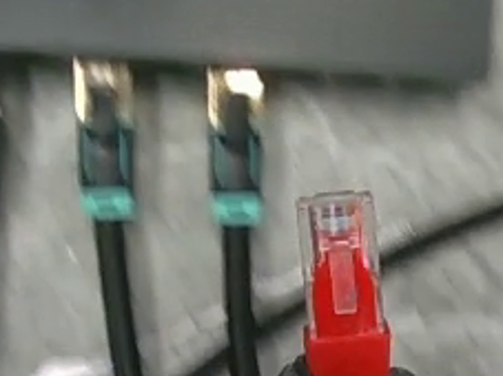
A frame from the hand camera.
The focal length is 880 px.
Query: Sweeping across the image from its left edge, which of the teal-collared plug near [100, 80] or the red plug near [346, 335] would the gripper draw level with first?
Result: The teal-collared plug.
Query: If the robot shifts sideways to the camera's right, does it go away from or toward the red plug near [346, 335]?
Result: Toward.
